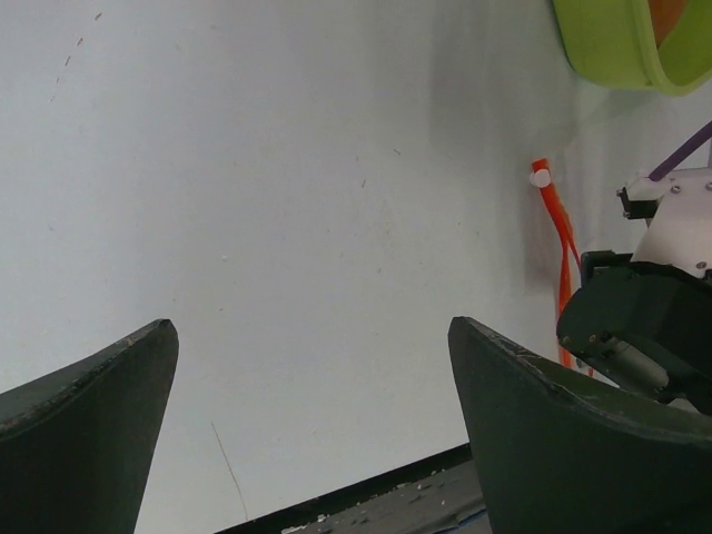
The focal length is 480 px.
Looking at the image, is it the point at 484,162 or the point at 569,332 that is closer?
the point at 569,332

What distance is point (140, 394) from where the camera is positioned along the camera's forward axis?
11.5 centimetres

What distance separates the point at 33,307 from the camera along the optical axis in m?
0.212

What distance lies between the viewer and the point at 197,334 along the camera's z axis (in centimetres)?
26.3

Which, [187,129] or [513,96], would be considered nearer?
[187,129]

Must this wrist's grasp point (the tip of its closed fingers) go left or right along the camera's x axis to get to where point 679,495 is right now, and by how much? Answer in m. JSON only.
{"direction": "right", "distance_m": 0.052}

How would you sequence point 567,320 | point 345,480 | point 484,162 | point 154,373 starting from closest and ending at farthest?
1. point 154,373
2. point 567,320
3. point 345,480
4. point 484,162

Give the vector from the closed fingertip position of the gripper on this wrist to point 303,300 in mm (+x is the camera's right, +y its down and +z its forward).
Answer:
(-20, 2, 156)

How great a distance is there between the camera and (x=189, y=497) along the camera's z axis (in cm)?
27.3

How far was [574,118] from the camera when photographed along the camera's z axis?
46.8cm

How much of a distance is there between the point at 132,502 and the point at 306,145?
0.225 m

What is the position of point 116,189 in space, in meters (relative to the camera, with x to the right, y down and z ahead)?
(-0.119, -0.038, 0.228)

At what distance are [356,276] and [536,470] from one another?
24.1 centimetres

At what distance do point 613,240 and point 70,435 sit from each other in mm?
570

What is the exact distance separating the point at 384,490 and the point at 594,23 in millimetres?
403

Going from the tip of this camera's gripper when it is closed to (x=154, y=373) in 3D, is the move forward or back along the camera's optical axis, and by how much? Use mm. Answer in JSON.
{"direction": "back", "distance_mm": 24}

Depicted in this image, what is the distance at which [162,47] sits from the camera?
23.4 cm

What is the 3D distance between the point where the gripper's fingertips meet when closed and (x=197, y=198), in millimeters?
140

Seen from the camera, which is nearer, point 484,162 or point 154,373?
point 154,373

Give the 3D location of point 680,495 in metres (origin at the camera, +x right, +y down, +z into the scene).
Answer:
(0.038, 0.027, 0.059)

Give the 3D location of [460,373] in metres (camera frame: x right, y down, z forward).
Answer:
(0.029, 0.030, 0.139)

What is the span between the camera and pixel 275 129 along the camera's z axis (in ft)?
0.913

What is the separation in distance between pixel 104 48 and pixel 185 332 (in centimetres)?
14.9

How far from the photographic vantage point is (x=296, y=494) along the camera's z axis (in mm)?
321

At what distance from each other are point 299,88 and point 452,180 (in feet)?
0.478

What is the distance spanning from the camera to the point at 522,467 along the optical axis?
0.325ft

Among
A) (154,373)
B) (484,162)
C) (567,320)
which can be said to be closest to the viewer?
(154,373)
